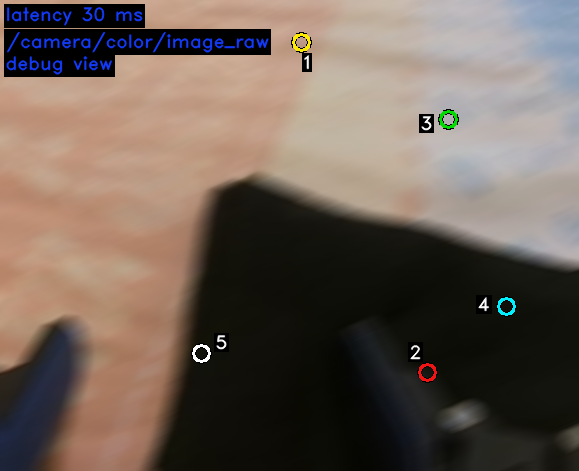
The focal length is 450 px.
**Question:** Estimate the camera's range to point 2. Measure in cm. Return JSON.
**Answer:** {"value_cm": 13.4}

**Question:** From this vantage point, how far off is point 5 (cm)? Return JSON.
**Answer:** {"value_cm": 11.6}

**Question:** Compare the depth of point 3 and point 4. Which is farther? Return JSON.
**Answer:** {"value": "point 3"}

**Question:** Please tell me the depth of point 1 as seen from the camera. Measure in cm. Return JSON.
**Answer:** {"value_cm": 25.1}

